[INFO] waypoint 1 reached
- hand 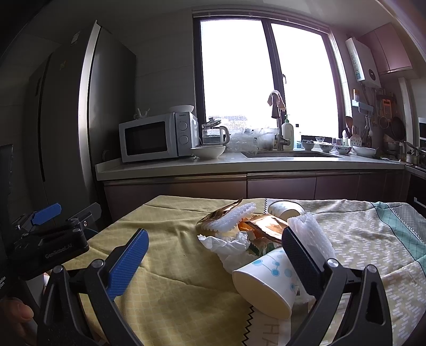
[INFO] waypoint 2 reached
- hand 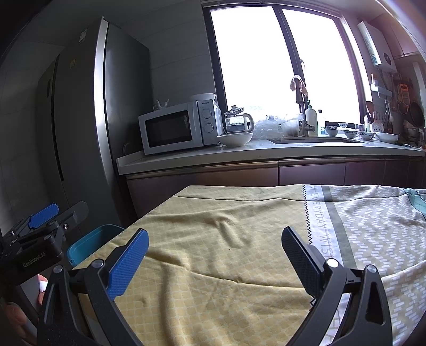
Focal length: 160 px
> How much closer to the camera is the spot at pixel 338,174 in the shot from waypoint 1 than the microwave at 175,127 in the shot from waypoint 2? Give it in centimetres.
18.5 cm.
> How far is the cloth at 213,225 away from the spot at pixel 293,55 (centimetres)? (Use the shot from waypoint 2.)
146.9 cm.
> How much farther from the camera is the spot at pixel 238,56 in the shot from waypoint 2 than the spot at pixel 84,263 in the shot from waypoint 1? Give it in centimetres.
82.8 cm.
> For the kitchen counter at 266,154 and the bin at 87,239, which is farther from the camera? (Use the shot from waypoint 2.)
The kitchen counter.
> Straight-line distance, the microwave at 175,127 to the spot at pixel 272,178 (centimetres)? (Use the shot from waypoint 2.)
55.9 cm.
